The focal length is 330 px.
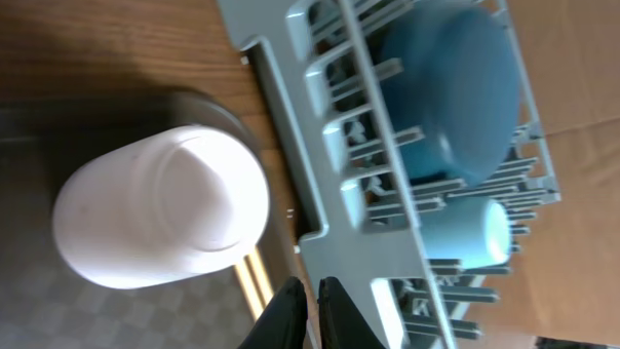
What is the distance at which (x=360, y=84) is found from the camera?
0.682 ft

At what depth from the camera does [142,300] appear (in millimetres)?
178

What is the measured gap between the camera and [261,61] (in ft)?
0.836

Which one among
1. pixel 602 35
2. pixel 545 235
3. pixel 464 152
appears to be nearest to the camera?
pixel 464 152

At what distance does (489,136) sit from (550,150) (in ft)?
1.339

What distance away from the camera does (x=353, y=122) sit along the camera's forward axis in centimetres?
22.0

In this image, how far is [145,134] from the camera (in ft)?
0.641

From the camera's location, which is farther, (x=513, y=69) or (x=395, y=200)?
(x=513, y=69)

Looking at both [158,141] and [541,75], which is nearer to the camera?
[158,141]

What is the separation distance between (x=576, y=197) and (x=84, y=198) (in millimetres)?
744

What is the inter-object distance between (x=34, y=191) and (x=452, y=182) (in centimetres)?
28.5

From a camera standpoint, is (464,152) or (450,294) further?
(450,294)

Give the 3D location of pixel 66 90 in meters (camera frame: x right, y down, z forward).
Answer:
(-0.128, -0.044, 0.174)

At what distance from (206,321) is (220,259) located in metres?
0.094

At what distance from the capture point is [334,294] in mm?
79

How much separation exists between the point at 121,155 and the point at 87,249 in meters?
0.046

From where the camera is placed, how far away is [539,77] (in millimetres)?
603

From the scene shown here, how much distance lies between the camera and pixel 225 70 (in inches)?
9.81

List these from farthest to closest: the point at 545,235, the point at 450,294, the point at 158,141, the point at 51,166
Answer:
1. the point at 545,235
2. the point at 450,294
3. the point at 51,166
4. the point at 158,141

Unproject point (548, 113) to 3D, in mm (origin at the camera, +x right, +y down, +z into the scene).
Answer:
(435, -111, 605)

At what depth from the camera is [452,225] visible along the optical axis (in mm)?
282

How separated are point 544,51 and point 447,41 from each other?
0.439 meters

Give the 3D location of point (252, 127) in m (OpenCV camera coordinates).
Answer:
(-0.045, -0.036, 0.256)
